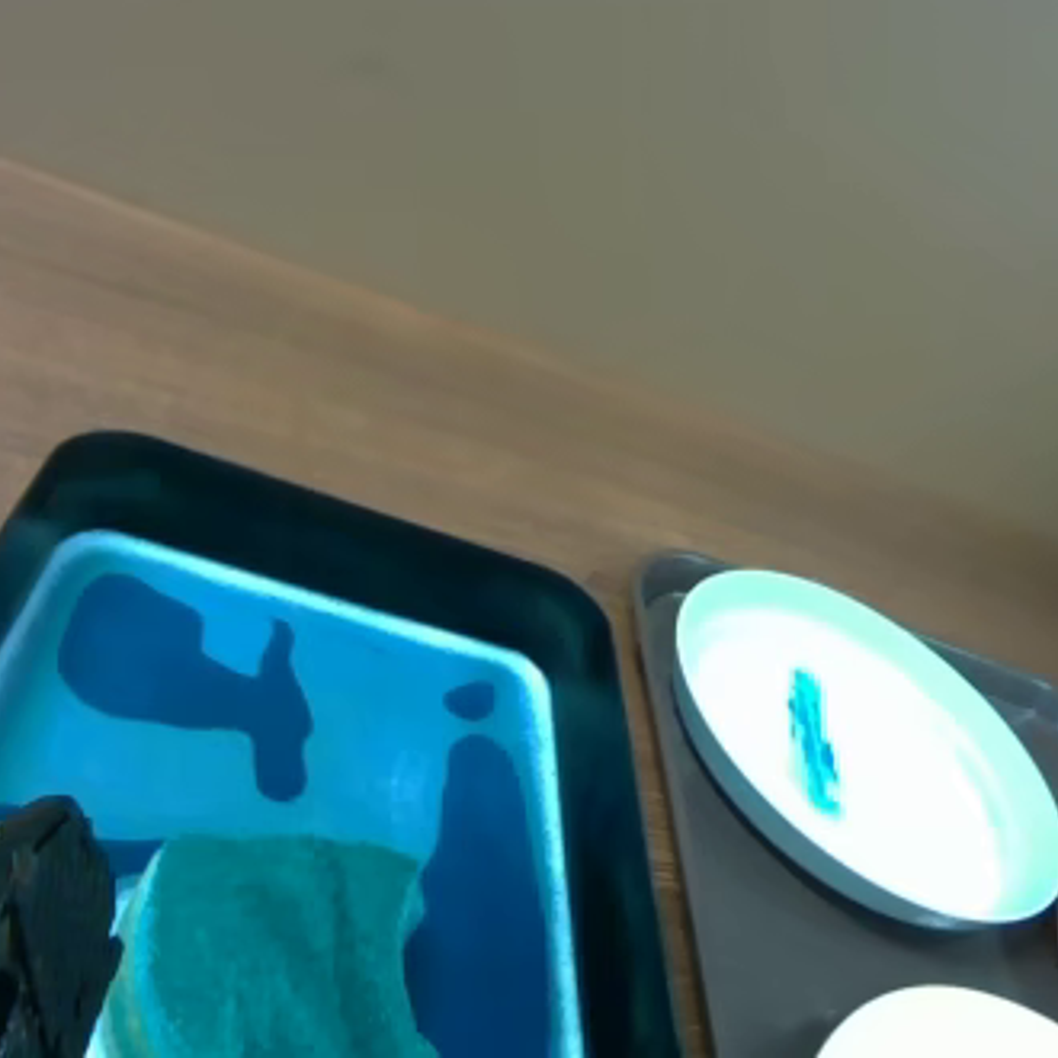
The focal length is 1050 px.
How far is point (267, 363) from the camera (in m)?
0.48
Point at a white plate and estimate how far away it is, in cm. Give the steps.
Position in the image: (931, 828)
Opposite edges: (682, 612), (1047, 904)
Apparent size = √((1047 - 682)² + (904 - 612)²) = 467 px
Physical size ≈ 18.0 cm
Distance = focal length × physical size / apparent size = 1050 × 18.0 / 467 = 40.5 cm
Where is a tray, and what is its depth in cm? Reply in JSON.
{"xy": [803, 957], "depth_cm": 33.8}
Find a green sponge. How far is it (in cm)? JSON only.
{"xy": [270, 918], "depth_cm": 23.0}
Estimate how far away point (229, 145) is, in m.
0.55
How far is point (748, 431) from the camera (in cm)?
70.2
